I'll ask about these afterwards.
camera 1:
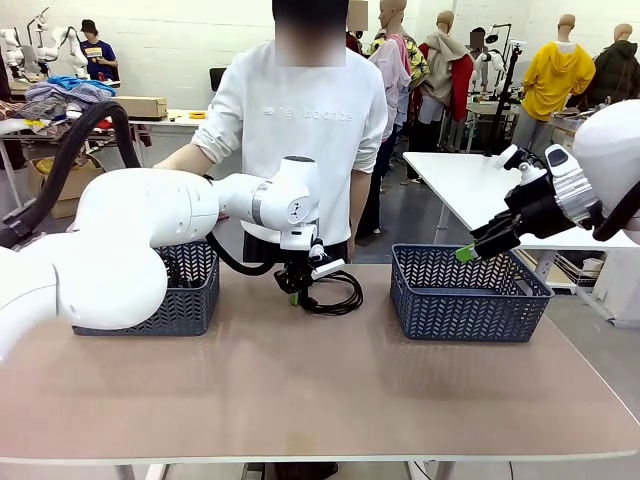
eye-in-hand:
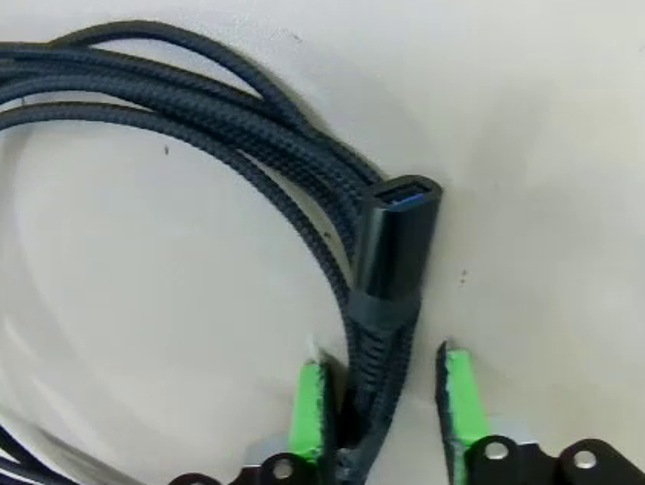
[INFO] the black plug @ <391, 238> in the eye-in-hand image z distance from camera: 117 mm
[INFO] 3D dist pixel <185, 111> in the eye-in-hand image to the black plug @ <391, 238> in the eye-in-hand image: 56 mm
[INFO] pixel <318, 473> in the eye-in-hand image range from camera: 109 mm
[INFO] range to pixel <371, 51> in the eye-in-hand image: 124 mm
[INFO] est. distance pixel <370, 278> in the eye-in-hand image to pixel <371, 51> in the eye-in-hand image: 52 mm
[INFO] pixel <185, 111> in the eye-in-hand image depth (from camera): 126 mm
